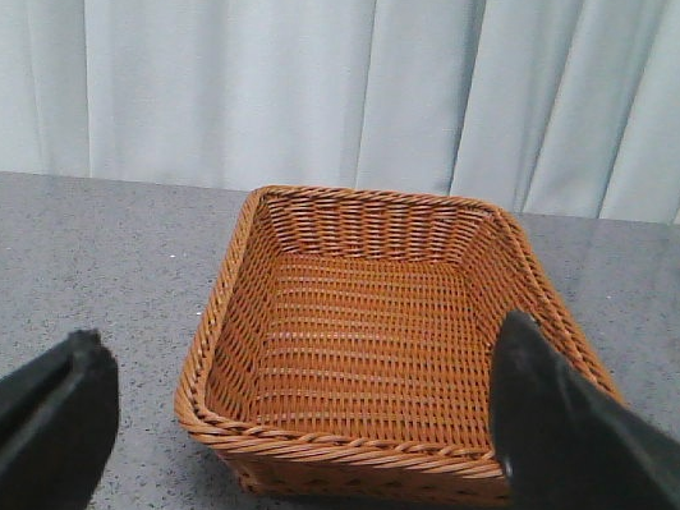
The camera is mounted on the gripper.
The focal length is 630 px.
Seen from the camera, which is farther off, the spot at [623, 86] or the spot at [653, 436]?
spot at [623, 86]
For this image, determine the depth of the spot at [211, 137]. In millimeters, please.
733
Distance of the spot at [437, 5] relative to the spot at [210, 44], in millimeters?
248
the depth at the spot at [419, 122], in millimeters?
724
